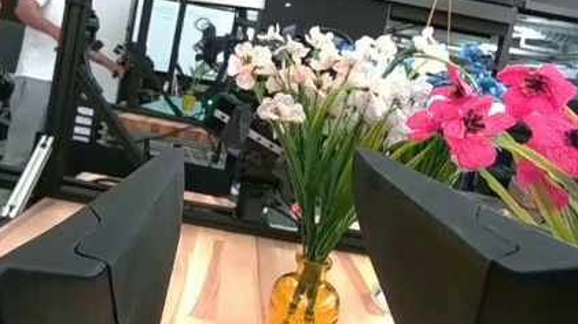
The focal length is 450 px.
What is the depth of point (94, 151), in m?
0.98
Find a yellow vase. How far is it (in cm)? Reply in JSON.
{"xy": [304, 298], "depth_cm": 38.4}
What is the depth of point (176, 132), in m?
1.83
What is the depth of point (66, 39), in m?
0.76
